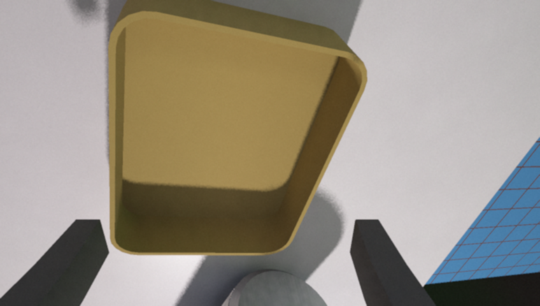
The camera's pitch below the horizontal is 49 degrees.
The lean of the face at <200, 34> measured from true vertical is 90 degrees.
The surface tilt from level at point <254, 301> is 90 degrees.
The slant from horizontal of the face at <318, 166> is 90 degrees.
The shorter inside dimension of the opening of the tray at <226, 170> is 79 millimeters.
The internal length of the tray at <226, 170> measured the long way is 104 millimeters.
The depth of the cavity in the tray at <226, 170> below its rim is 22 millimeters.
